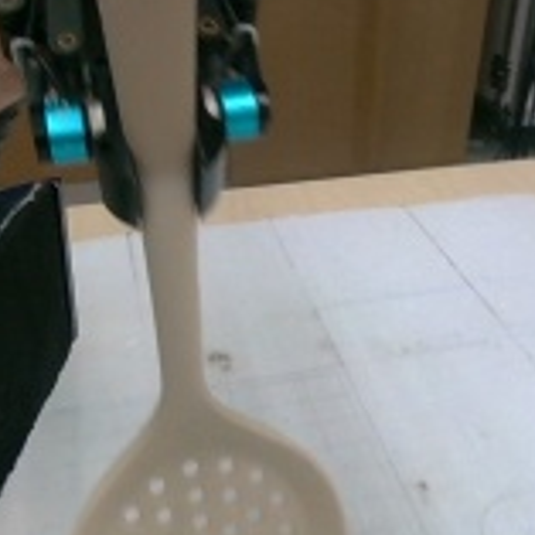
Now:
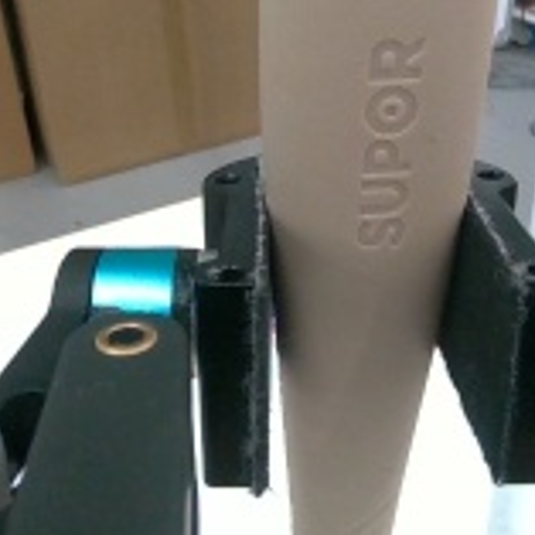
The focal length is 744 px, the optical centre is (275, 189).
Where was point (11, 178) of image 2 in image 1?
hidden
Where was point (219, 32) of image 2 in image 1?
[408, 57]
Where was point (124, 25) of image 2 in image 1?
[318, 38]
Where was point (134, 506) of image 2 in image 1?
on the gripper
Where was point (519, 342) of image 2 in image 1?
on the gripper
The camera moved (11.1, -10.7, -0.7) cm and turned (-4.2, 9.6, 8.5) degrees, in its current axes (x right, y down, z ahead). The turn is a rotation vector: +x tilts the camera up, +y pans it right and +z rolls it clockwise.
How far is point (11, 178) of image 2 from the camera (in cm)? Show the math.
Same point in image 1: hidden, so can't triangulate
Estimated depth ≈ 211.4 cm
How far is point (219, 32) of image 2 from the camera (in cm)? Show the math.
Same point in image 1: (408, 57)
Lens distortion: small
With the camera's turn undone = (408, 57) rotated by (4.2, -9.6, -8.5) degrees = (259, -7)
Shift in x = 259 − 219 = 40 px
Pixels from centre = 259 − 275 = -16 px
Depth = (focal length × move right − pixels from centre × move ahead) ÷ shift = (744 × 11.1 − (-16) × (-0.7)) ÷ 40 = (8258.4 − 11.2) ÷ 40 = 8247.2 ÷ 40 = 206.2 cm
